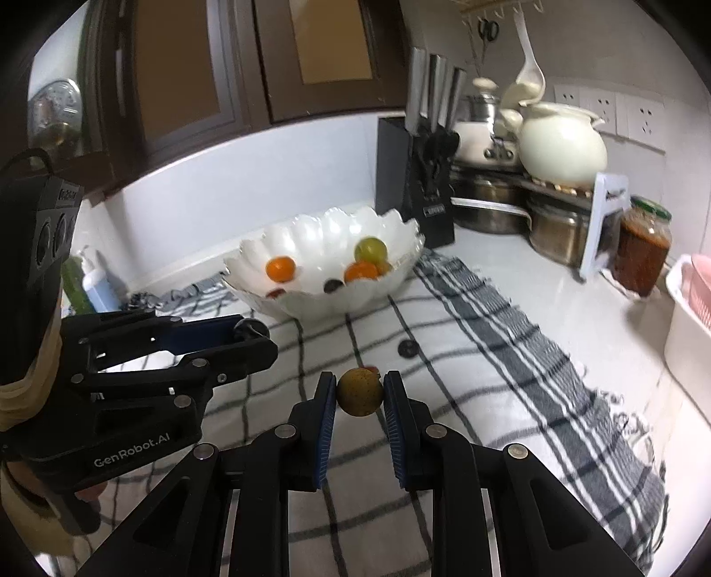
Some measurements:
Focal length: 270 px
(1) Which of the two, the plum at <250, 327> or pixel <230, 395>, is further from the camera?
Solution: Pixel <230, 395>.
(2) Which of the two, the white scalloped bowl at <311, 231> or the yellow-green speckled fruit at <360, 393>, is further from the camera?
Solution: The white scalloped bowl.
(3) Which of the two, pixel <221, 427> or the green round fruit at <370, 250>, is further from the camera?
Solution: The green round fruit at <370, 250>.
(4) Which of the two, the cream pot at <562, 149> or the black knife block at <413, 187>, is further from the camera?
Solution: The black knife block.
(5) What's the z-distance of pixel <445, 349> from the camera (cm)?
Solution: 26.8 cm.
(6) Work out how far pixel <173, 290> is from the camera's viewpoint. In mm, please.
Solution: 446 mm.
